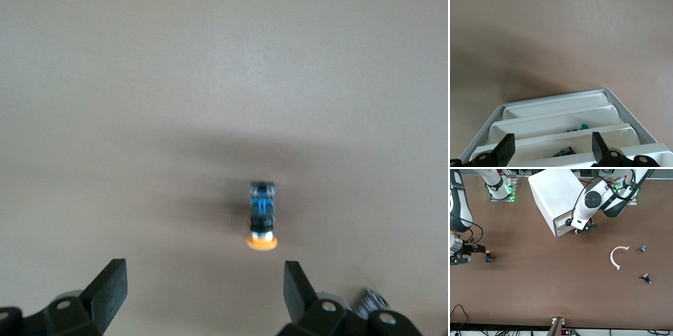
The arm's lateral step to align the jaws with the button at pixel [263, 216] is 5.7 cm to the right.
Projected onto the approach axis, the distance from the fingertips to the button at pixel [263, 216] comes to 16.5 cm.
